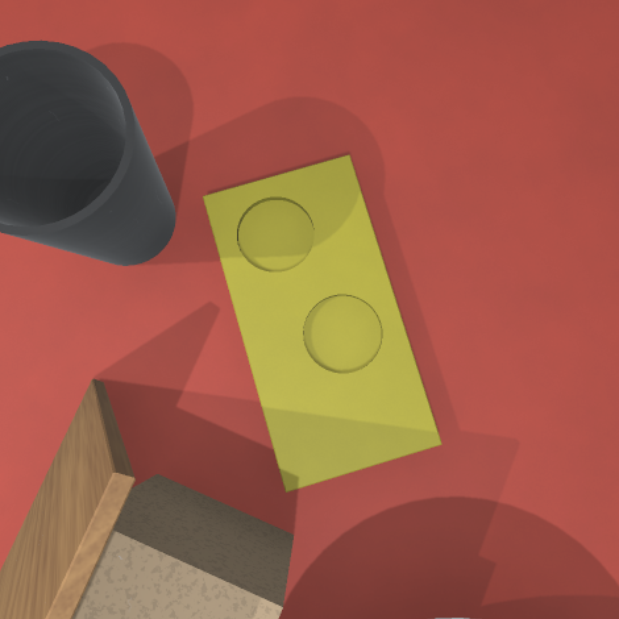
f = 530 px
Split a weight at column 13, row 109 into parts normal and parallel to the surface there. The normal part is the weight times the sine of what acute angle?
7 degrees.
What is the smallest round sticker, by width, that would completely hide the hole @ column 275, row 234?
3.7 cm.
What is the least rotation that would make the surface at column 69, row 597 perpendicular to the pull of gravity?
28 degrees.
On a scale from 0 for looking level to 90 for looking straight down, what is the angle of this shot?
82 degrees.
